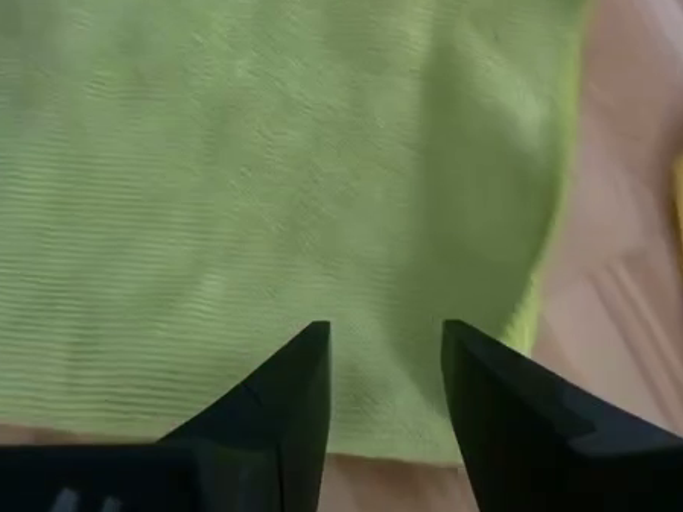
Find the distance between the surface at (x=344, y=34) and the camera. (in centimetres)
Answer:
15.0 centimetres
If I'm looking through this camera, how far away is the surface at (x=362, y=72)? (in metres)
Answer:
0.148 metres
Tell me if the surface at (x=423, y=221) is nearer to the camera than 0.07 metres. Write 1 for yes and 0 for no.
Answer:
0
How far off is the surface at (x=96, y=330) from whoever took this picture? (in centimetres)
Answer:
13.8 centimetres
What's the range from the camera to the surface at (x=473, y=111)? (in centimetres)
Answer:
14.7 centimetres
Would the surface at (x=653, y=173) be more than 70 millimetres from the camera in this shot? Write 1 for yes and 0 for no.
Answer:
1
